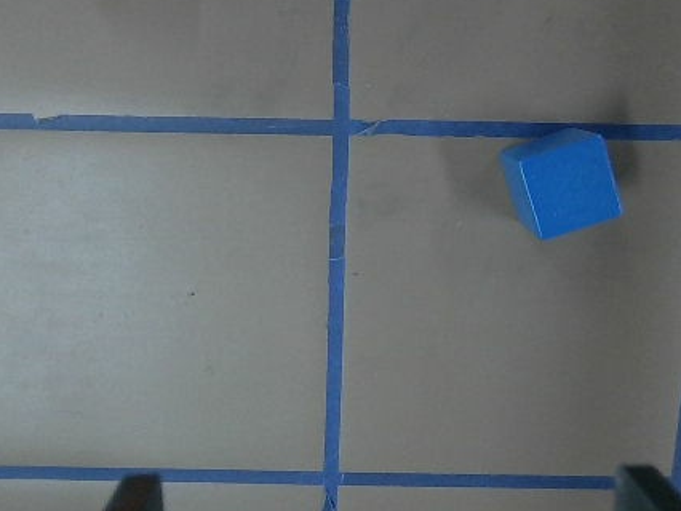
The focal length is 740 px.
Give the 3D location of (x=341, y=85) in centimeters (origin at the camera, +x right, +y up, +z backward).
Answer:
(0.0, 10.5, -45.2)

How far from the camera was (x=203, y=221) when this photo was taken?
47.2 cm

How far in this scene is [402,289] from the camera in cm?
48.4

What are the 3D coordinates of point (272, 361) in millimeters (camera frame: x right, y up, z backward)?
(-45, -70, -495)

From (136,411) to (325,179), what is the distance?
0.202 m

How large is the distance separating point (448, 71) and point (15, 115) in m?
0.269

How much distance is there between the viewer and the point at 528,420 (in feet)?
1.665

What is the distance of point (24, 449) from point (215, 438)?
13.0 cm

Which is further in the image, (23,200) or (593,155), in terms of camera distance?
(23,200)

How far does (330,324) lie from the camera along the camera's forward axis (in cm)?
48.9

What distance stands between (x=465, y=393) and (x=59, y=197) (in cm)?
29.3

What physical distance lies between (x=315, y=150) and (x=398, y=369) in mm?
155

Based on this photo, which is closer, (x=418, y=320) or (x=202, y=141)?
(x=202, y=141)

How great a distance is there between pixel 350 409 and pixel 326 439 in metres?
0.027

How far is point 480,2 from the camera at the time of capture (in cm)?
44.2

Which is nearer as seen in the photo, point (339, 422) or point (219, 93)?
point (219, 93)

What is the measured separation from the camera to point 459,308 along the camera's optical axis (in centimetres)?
48.8

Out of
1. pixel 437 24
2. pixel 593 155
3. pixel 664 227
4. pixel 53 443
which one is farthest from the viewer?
pixel 53 443

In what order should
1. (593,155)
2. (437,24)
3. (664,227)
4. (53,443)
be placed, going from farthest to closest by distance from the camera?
(53,443) → (664,227) → (437,24) → (593,155)

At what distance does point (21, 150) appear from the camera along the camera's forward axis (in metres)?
0.460

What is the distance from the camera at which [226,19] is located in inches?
17.41

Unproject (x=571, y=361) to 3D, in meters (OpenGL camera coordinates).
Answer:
(0.152, -0.070, -0.498)

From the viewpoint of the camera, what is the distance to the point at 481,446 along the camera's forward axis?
1.679ft
